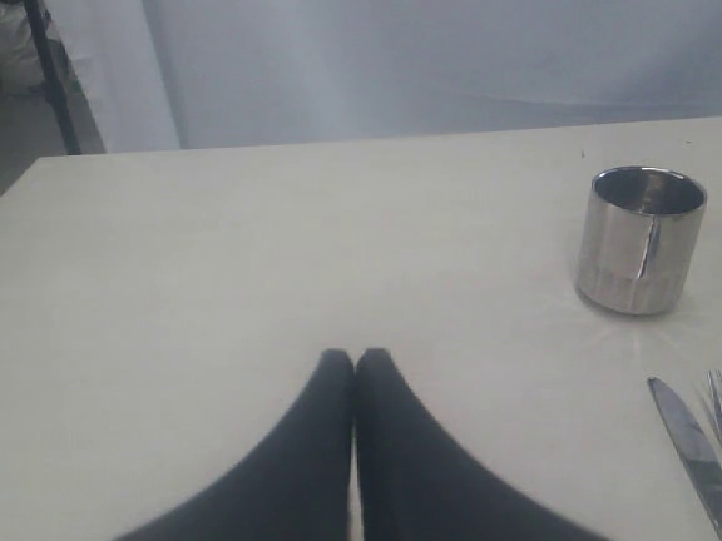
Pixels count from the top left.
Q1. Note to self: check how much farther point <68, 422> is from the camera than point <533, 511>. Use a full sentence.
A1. Seen from the camera, point <68, 422> lies further off than point <533, 511> by about 0.308 meters.

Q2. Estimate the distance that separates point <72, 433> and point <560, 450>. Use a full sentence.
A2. Measured in 3D, the distance from point <72, 433> to point <560, 450> is 0.274 meters.

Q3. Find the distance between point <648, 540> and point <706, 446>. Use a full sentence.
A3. The direct distance between point <648, 540> and point <706, 446> works out to 0.066 meters.

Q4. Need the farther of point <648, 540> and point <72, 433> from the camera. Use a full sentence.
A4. Between point <648, 540> and point <72, 433>, the more distant from the lens is point <72, 433>.

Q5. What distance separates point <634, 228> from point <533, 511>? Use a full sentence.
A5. Measured in 3D, the distance from point <634, 228> to point <533, 511> is 0.348 meters.

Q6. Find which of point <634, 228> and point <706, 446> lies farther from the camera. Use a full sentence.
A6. Checking point <634, 228> against point <706, 446>, the farther from the camera turns out to be point <634, 228>.

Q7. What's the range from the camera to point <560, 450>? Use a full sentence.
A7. The distance from the camera to point <560, 450> comes out to 0.330 meters.

